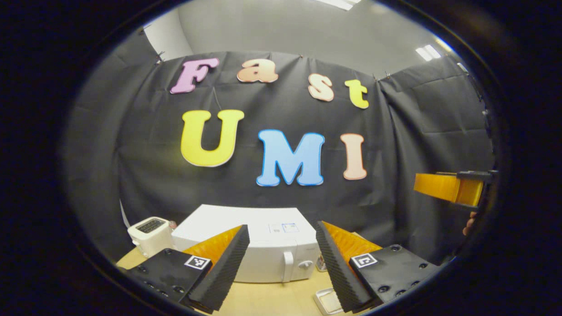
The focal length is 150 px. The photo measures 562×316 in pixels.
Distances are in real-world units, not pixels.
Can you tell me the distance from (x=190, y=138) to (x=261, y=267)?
73.1cm

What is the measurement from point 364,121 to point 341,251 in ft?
3.34

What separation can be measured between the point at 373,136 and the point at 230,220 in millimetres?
1021

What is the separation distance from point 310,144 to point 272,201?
40.4 centimetres

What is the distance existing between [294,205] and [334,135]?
0.52m

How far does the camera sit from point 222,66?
2.425 feet

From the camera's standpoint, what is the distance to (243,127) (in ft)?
2.40

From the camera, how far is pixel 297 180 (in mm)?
775

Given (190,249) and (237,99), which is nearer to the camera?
(190,249)

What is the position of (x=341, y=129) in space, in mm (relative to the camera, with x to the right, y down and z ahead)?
(372, -201, 833)

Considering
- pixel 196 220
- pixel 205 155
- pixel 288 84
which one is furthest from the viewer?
pixel 288 84

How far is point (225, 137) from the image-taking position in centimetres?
70.0

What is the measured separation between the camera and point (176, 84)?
661mm

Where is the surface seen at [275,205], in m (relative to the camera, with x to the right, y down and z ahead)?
(-0.029, 0.290, 0.743)

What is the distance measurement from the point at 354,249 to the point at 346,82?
113.1cm

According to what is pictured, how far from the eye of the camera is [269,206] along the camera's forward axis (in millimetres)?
737

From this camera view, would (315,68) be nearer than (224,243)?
No

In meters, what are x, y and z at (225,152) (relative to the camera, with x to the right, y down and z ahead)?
(-0.280, -0.030, 0.695)

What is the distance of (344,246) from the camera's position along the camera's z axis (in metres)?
0.09

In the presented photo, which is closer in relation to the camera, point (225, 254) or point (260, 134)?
point (225, 254)

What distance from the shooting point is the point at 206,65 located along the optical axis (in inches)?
28.20

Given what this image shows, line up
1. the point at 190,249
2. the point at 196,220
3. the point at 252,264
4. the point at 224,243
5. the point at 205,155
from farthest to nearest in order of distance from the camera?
the point at 205,155 > the point at 196,220 > the point at 252,264 > the point at 224,243 > the point at 190,249

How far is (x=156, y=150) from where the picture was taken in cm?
59.5
